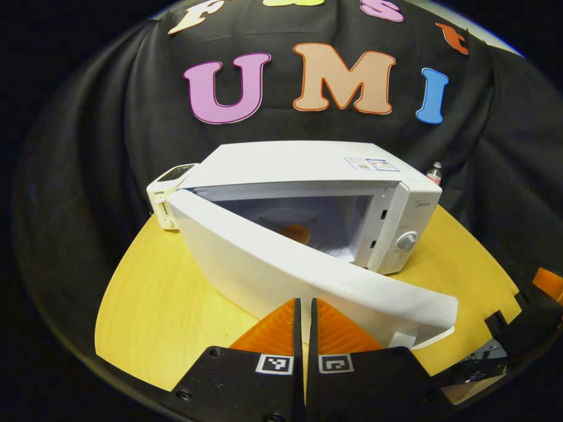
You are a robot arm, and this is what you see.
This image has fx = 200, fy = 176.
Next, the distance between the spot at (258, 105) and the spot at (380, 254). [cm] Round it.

64 cm

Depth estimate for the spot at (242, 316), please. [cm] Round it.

32 cm

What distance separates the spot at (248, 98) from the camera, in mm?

584 mm

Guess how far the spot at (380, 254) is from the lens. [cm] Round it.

34 cm

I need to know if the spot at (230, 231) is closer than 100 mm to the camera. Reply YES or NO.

NO

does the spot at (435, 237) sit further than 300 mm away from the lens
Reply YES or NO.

YES

